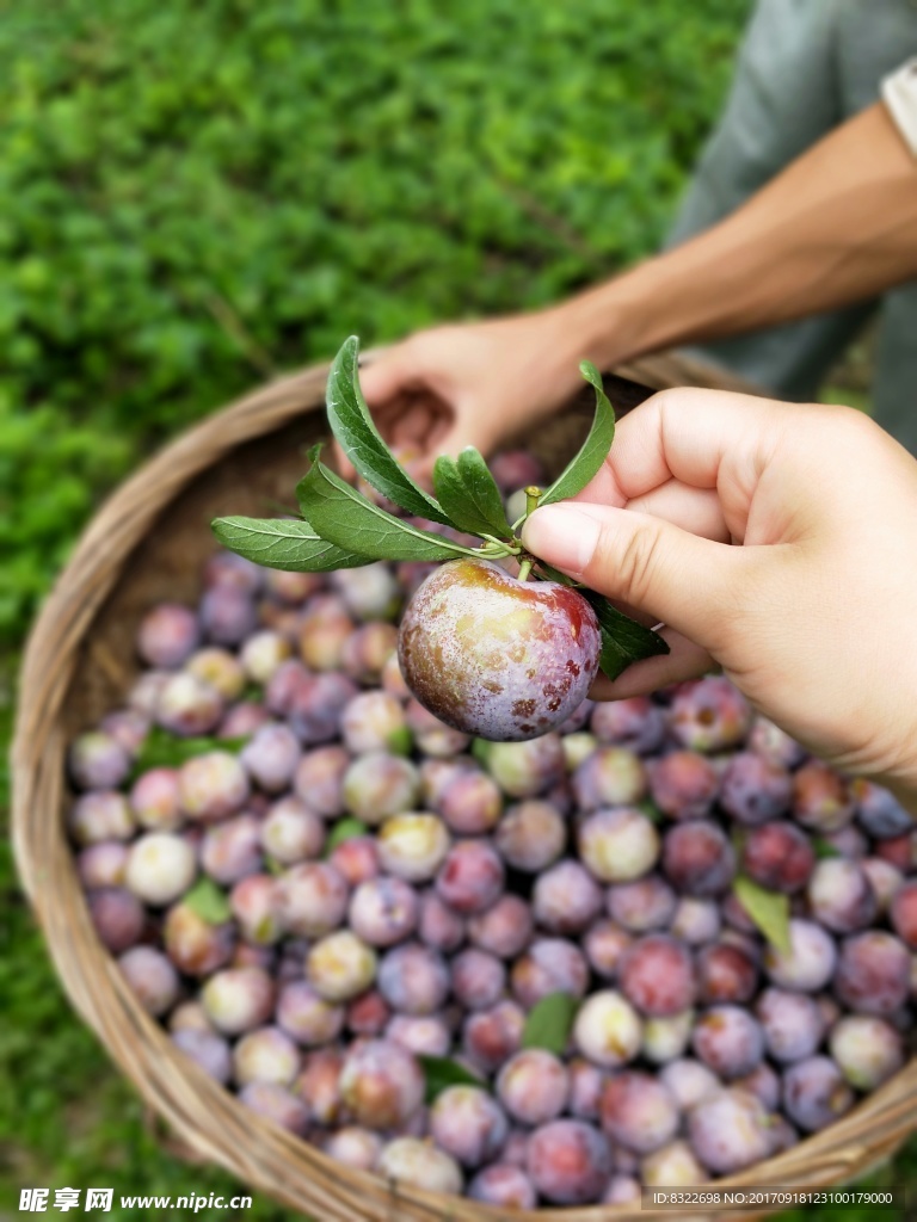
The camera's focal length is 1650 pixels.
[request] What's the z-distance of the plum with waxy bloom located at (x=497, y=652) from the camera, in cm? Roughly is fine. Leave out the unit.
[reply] 35
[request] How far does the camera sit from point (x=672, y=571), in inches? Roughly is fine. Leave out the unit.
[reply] 15
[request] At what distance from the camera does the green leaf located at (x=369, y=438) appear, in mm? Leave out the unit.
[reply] 369
